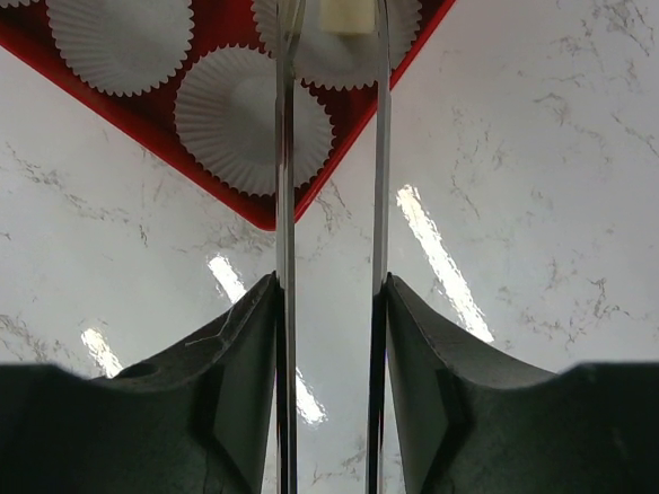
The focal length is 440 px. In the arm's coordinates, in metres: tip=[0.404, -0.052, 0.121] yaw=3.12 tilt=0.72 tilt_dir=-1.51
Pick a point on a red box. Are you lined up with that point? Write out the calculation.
Red box: pixel (18, 28)
Spot straight below the gripper: (344, 232)
Offset right in the picture ~ -0.156 m
Offset up in the picture ~ 0.106 m
Picture right, in the arm's axes = (cos(yaw), sin(yaw)) = (cos(3.12), sin(3.12)) = (-1.000, 0.022)
Picture up, in the arm's axes = (-sin(yaw), cos(yaw)) = (-0.022, -1.000)
Move = offset right * picture right + offset up * picture up = -0.156 * (-1.000, 0.022) + 0.106 * (-0.022, -1.000) = (0.154, -0.109) m
New position = tip + move = (0.404, -0.052) + (0.154, -0.109) = (0.558, -0.161) m
Length of the move = sqrt(0.154**2 + (-0.109)**2) = 0.189 m
Lined up (within 0.02 m)? 0.189 >= 0.02, so no
